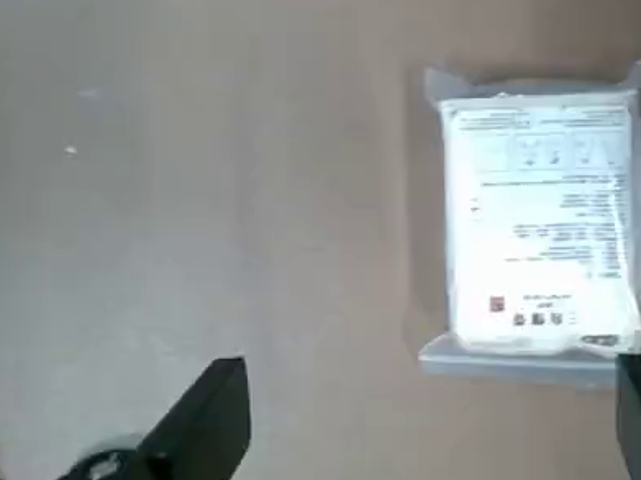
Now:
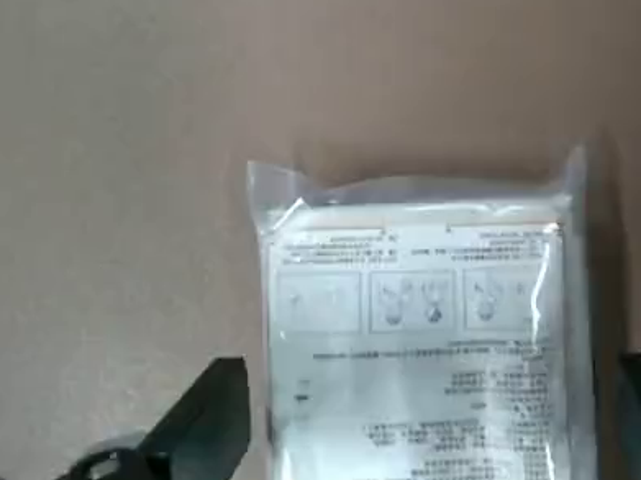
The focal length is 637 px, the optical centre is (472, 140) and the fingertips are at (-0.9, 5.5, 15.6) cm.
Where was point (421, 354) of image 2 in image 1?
[546, 183]
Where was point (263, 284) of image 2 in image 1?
[444, 143]
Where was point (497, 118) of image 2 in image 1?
[587, 40]
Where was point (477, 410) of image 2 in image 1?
[579, 217]
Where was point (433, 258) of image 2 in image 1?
[553, 125]
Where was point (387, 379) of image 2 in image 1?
[526, 198]
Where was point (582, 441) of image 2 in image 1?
out of view
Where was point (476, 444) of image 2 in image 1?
[578, 237]
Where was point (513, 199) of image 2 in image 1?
[601, 90]
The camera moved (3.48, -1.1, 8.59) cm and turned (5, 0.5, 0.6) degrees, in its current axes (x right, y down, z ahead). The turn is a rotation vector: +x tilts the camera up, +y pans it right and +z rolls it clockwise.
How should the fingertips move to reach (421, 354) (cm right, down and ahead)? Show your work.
Same point in image 1: (546, 183)
Lens distortion: small
With the camera's turn undone = (546, 183) rotated by (-5, -0.5, -0.6) degrees = (542, 238)
Shift in x = 542 − 421 = 121 px
Pixels from centre = 542 − 472 = 70 px
Depth = (focal length × move right − pixels from centre × move ahead) / shift = (637 × 3.48 − 70 × 8.59) / 121 = (2216.76 − 601.3) / 121 = 1615.46 / 121 = 13.4 cm
Right of the camera = (x − centre x) × depth / focal length = (421 − 472) × 13.4 / 637 = -1.1 cm
Down from the camera = (y − centre y) × depth / focal length = (354 − 140) × 13.4 / 637 = 4.5 cm
Offset = (right, down, depth) − fingertips = (-1.1, 4.5, 13.4) − (-0.9, 5.5, 15.6) = (-0.2, -1.0, -2.2) cm
If I closed now, would that point be between the fingertips? maybe
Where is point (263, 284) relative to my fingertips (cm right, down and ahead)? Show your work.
Same point in image 1: (444, 143)
Lens distortion: small
With the camera's turn undone = (444, 143) rotated by (-5, -0.5, -0.6) degrees = (439, 199)
Shift in x = 439 − 263 = 176 px
Pixels from centre = 439 − 472 = -33 px
Depth = (focal length × move right − pixels from centre × move ahead) / shift = (637 × 3.48 − (-33) × 8.59) / 176 = (2216.76 − (-283.47)) / 176 = 2500.23 / 176 = 14.2 cm
Right of the camera = (x − centre x) × depth / focal length = (263 − 472) × 14.2 / 637 = -4.7 cm
Down from the camera = (y − centre y) × depth / focal length = (284 − 140) × 14.2 / 637 = 3.2 cm
Offset = (right, down, depth) − fingertips = (-4.7, 3.2, 14.2) − (-0.9, 5.5, 15.6) = (-3.8, -2.3, -1.4) cm
If I closed now, would that point be between the fingertips? no
